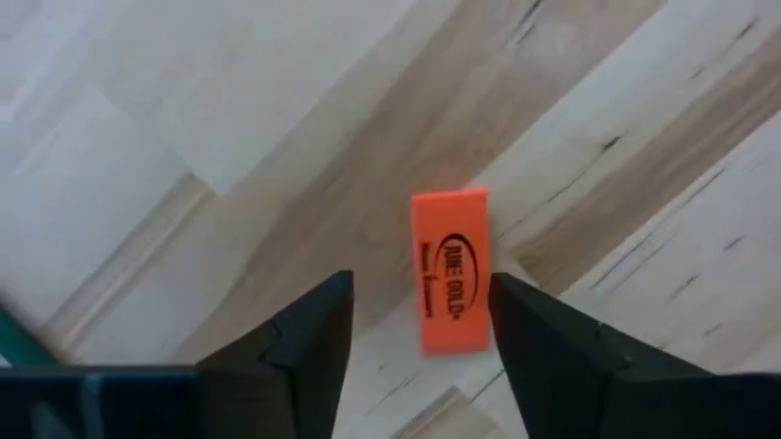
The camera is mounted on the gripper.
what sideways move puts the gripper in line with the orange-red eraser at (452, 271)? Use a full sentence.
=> Taken left-right from the claw, the orange-red eraser at (452, 271) is located 0.6 cm to the right.
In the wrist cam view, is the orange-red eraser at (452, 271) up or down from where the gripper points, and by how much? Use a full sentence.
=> For the arm to point straight at the orange-red eraser at (452, 271), its up/down shift in the gripper's own frame is 0.6 cm up.
